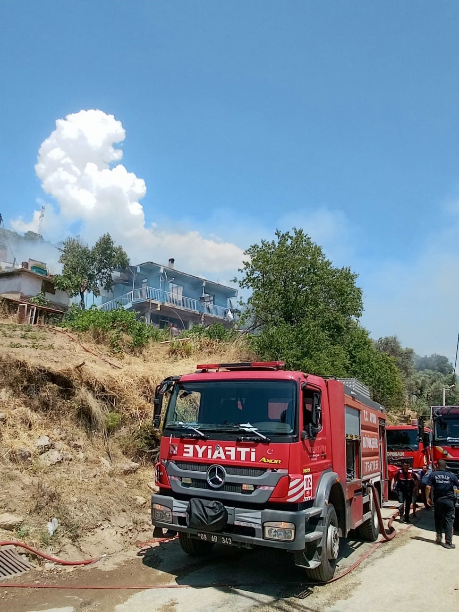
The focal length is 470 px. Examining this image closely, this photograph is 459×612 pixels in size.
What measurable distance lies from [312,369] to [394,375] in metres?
16.4

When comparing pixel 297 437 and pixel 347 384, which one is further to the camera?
pixel 347 384

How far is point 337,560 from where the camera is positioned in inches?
265

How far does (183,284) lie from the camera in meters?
36.8

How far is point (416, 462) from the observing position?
1601 centimetres

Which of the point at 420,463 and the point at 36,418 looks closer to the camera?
the point at 36,418

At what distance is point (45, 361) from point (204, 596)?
642 cm

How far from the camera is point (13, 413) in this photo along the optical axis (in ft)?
27.7

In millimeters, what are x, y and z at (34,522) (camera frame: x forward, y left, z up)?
(6631, 2921, -3266)

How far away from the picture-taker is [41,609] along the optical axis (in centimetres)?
471

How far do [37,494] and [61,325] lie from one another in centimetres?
831

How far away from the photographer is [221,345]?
17.0 m

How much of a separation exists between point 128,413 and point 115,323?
4455 mm

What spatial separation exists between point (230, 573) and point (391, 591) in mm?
2128

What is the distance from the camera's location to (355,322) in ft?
90.2

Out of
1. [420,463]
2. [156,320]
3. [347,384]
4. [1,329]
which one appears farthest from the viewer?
[156,320]

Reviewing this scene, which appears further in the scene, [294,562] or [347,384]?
[347,384]

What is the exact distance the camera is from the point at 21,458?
7.69 meters

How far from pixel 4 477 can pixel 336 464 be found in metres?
5.17

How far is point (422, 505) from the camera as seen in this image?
14.8m

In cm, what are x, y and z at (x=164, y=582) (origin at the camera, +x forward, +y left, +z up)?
(576, 85, -362)

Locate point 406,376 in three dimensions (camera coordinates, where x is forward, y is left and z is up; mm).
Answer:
(54430, -20353, -8344)

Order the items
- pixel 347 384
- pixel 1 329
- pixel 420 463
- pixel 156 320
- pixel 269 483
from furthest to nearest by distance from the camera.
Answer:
pixel 156 320 > pixel 420 463 > pixel 1 329 > pixel 347 384 > pixel 269 483
